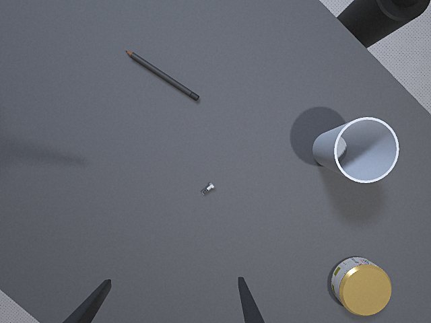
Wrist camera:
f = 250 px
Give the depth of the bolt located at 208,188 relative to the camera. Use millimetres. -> 409
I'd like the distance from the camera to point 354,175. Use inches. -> 13.8
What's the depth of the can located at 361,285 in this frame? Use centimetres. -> 39.7
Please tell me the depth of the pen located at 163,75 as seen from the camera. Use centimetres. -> 39.5
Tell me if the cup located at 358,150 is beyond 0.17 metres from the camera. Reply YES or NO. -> YES
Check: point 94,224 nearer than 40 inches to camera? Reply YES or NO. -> YES
